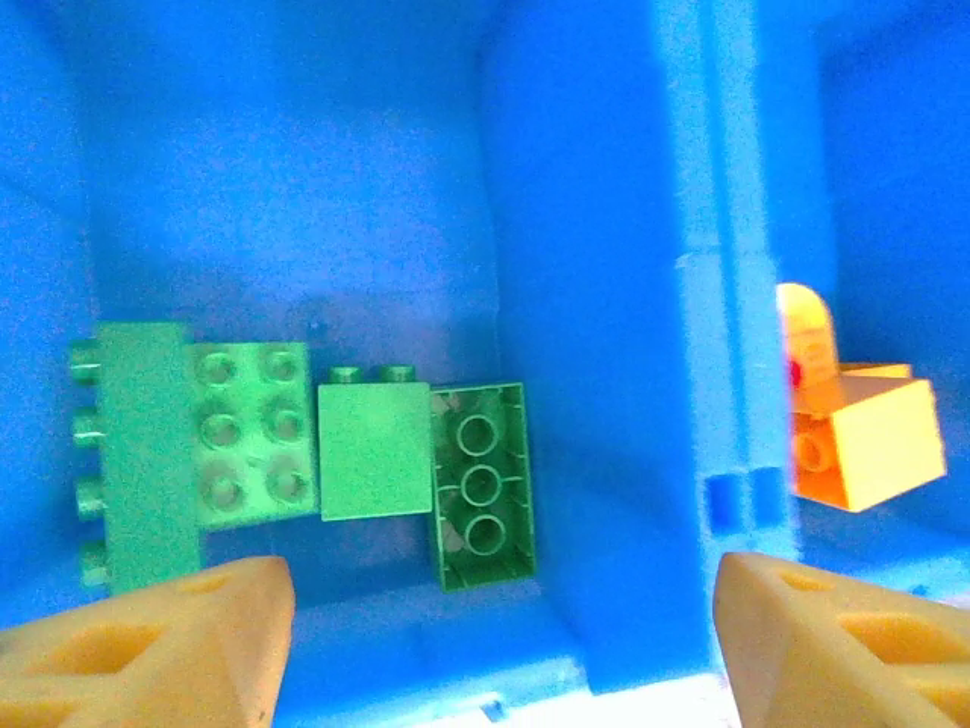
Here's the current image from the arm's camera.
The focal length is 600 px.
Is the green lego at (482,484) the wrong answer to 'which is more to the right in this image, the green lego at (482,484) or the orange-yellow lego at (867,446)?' Yes.
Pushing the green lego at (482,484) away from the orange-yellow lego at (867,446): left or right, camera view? Left.
